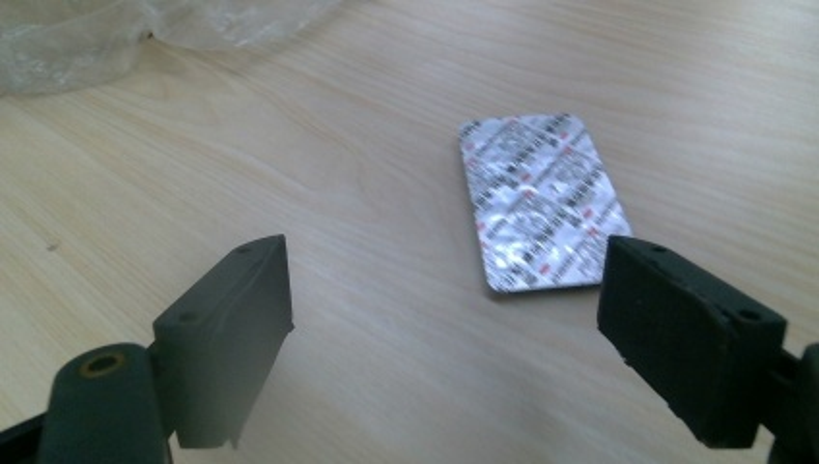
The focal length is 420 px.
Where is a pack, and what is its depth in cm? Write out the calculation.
Location: (539, 203)
Edges: (474, 214), (613, 188)
Apparent size = √((613 - 474)² + (214 - 188)²) = 141 px
Physical size ≈ 5.8 cm
Depth = focal length × physical size / apparent size = 420 × 5.8 / 141 = 17.3 cm
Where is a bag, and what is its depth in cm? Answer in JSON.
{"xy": [116, 29], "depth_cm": 22.9}
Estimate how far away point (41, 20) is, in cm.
21.8
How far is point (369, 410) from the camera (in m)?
0.14
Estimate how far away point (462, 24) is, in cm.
25.3
